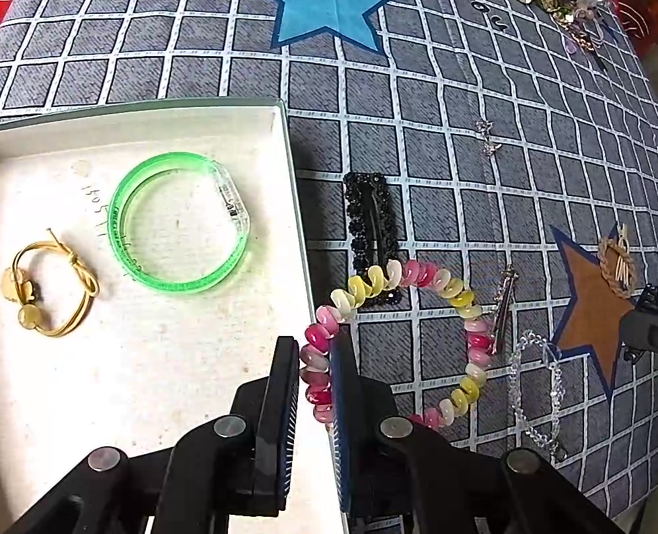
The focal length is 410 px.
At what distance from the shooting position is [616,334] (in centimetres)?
29.5

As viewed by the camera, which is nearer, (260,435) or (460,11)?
(260,435)

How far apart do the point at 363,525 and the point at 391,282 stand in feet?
0.554

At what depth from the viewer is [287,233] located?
0.757ft

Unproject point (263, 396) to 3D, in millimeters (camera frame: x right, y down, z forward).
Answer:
(-16, 33, 98)

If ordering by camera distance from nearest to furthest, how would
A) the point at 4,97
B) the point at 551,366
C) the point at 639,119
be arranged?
1. the point at 4,97
2. the point at 551,366
3. the point at 639,119

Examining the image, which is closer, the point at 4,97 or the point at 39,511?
the point at 39,511

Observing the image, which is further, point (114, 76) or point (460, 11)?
point (460, 11)

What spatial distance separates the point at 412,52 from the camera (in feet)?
0.951

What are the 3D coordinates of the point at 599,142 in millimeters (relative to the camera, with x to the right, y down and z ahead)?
(278, -122, 336)

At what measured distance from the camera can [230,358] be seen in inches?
8.19

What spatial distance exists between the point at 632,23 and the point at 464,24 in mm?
1466

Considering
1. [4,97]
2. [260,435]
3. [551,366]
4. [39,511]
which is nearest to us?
[39,511]

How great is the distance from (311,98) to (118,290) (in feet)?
0.563

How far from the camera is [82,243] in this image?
19.5 centimetres

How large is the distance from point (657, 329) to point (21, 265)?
13.67 inches

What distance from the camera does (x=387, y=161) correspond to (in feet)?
0.858

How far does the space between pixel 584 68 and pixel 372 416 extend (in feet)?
1.560

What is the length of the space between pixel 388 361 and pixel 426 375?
0.089 feet

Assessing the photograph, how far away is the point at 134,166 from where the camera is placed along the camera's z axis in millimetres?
212

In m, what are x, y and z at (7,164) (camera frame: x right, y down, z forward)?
(-0.199, -0.061, 0.188)

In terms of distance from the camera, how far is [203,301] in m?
0.210

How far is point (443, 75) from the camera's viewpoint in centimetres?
28.7
